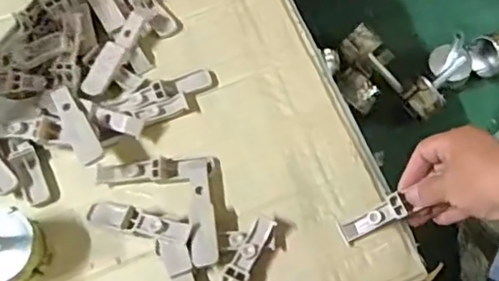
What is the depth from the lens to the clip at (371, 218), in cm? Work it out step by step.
Edges: (344, 239), (406, 201)
Real size across the view ≈ 6.1 cm
Size in pixels = √((406 - 344)² + (239 - 201)²) = 73 px
Focal length ≈ 580 px
Depth = focal length · real size / size in pixels = 580 · 6.1 / 73 = 48.5 cm
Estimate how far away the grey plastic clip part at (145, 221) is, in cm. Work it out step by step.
Edges: (89, 209), (190, 235)
Real size across the view ≈ 8.7 cm
Size in pixels = √((190 - 89)² + (235 - 209)²) = 104 px
Depth = focal length · real size / size in pixels = 580 · 8.7 / 104 = 48.5 cm
